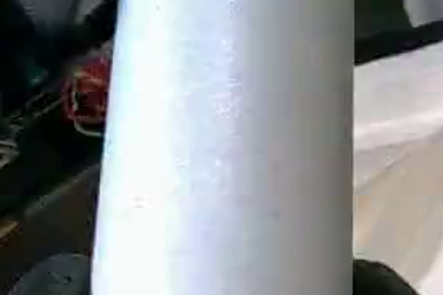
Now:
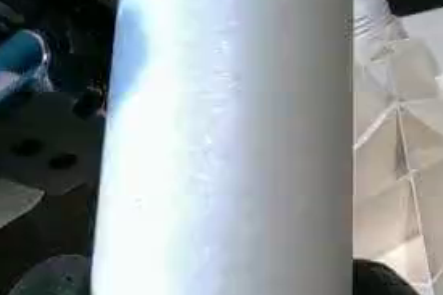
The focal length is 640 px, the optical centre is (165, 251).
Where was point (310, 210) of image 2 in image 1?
moved
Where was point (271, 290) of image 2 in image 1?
moved
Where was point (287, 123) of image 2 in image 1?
moved
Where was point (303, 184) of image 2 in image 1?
moved
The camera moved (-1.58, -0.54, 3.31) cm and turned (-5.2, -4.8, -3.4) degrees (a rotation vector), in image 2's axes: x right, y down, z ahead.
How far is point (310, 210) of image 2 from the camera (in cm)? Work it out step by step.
Match in image 1: it moved, so can't triangulate
Depth by eye ≈ 9.0 cm
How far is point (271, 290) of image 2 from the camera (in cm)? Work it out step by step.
Match in image 1: it moved, so can't triangulate
Depth by eye ≈ 8.6 cm
